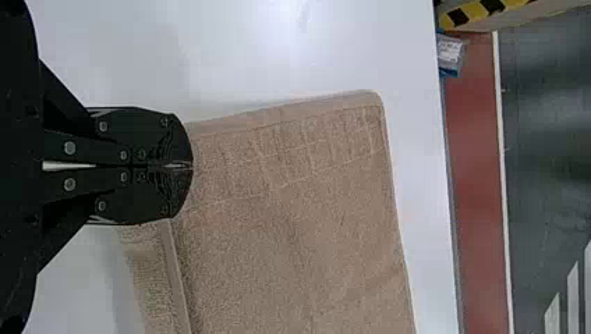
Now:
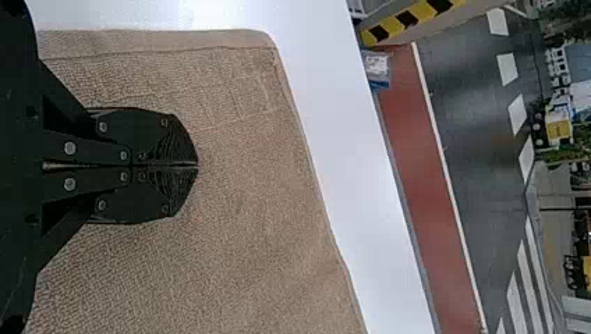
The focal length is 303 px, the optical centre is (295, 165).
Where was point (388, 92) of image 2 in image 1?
[455, 81]
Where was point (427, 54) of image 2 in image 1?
[508, 46]
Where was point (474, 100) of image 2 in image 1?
[554, 103]
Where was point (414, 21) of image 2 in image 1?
[501, 8]
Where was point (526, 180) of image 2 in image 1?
out of view
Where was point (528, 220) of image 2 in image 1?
[590, 244]
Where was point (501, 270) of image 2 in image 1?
[542, 291]
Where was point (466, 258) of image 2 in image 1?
[506, 266]
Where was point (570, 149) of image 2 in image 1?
out of view
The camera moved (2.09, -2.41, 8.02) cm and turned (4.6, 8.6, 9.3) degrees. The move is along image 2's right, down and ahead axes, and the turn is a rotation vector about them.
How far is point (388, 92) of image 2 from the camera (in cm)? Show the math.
Match in image 1: (455, 81)
Lens distortion: small
Without the rotation = (455, 81) rotated by (-4.6, -8.6, -9.3) degrees = (386, 92)
Shift in x = 386 - 388 = -2 px, too small to triangulate
Estimated depth ~ 218.0 cm
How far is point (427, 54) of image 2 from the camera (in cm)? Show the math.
Match in image 1: (508, 46)
Lens distortion: small
Without the rotation = (508, 46) rotated by (-4.6, -8.6, -9.3) degrees = (424, 56)
Shift in x = 424 - 427 = -3 px, too small to triangulate
Estimated depth ~ 285.9 cm
